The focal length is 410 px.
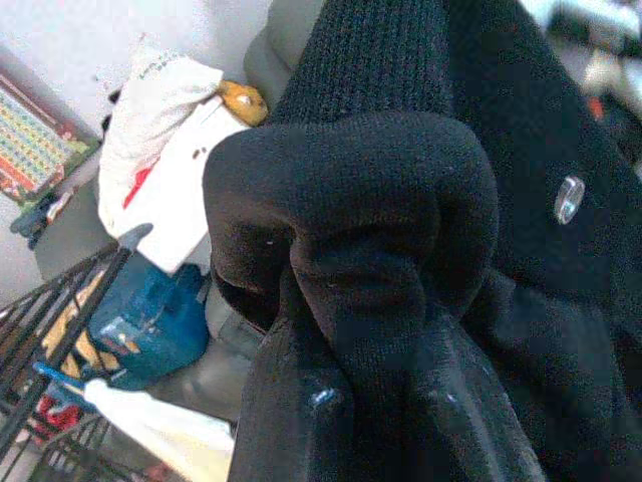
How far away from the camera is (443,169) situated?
62 millimetres

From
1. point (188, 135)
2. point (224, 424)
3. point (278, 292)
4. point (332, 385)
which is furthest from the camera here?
point (188, 135)

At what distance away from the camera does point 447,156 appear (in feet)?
0.20

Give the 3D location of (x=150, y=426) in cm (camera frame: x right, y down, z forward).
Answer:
(-21.1, 22.5, 48.7)

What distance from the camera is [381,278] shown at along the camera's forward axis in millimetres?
64

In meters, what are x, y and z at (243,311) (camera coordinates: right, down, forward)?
(-0.020, 0.018, 0.100)

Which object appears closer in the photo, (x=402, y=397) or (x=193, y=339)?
(x=402, y=397)

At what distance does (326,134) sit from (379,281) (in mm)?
24

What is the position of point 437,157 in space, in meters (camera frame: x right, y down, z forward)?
(0.017, -0.013, 0.061)

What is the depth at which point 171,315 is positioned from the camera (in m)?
0.94

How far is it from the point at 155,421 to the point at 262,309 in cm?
48.7

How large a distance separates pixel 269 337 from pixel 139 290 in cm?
96.7

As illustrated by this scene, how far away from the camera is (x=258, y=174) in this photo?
63mm

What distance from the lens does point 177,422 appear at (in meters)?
0.53

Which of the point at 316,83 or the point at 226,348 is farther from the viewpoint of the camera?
the point at 226,348

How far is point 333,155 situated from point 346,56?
25mm

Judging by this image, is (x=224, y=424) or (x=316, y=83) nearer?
(x=316, y=83)

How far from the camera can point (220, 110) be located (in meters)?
1.06

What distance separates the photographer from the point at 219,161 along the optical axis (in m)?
0.07

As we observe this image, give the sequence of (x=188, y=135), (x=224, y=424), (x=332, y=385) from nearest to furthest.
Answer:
(x=332, y=385)
(x=224, y=424)
(x=188, y=135)

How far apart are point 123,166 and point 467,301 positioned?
3.838 feet

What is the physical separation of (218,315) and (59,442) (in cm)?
57.2

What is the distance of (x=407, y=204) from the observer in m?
0.06
